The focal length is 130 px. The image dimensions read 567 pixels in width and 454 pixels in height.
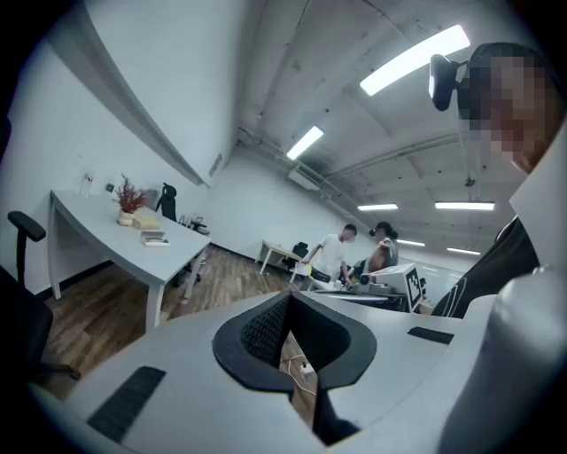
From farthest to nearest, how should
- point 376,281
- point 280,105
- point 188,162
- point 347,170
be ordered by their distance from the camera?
point 347,170
point 280,105
point 188,162
point 376,281

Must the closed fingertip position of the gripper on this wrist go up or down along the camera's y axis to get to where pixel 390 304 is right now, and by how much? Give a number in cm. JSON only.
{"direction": "down", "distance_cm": 4.6}

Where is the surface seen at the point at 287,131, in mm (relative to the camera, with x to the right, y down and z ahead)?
(16, -2246, 2812)

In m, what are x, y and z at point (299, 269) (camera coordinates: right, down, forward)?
(0.197, 0.650, 1.955)

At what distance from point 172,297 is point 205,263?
1.360 m

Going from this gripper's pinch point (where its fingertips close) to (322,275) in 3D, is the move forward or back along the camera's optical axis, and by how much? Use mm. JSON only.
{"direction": "forward", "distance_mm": 1714}

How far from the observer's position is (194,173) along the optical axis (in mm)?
2171

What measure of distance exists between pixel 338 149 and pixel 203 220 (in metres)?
4.060

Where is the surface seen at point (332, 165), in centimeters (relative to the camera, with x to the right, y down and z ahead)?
(131.5, -173.9, 355.2)

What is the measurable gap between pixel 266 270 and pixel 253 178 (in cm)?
277.7

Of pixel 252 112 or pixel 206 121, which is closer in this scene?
pixel 206 121

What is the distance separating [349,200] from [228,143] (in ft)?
14.424

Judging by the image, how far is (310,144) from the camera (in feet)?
7.521

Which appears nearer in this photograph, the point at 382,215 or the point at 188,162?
the point at 188,162

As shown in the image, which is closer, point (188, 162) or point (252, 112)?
point (188, 162)

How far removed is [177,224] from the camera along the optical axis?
46.27 inches

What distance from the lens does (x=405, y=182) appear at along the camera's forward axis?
2823mm

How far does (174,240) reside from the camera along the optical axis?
0.784 m

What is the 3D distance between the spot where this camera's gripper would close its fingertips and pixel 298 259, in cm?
390.4

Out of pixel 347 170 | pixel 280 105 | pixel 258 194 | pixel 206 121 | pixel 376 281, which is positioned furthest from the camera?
pixel 258 194

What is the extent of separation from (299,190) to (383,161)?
263.9cm

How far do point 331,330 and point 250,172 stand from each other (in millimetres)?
4292

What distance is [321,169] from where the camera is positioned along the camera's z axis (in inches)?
158.93

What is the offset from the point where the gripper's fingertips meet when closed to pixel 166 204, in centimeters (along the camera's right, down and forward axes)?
(-147.4, -31.5, 118.8)

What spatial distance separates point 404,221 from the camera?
4.725 meters

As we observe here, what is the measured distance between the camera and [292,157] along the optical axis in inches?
117.03

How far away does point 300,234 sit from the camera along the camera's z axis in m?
4.593
